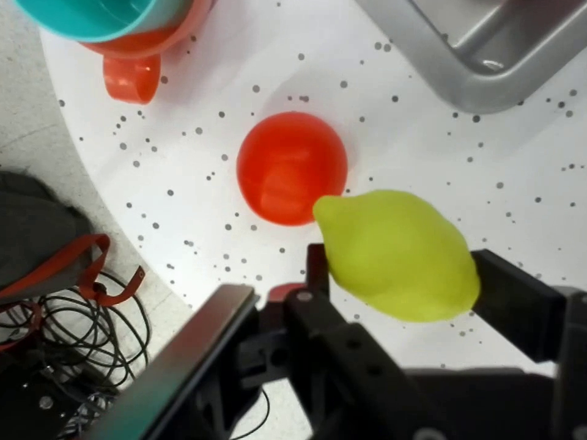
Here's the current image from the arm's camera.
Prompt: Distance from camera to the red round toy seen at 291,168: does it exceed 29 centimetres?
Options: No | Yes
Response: No

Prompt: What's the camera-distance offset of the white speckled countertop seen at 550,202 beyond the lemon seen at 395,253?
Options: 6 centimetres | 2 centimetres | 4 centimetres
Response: 6 centimetres

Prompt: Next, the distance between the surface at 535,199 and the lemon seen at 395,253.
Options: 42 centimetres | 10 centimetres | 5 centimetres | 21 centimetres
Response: 10 centimetres

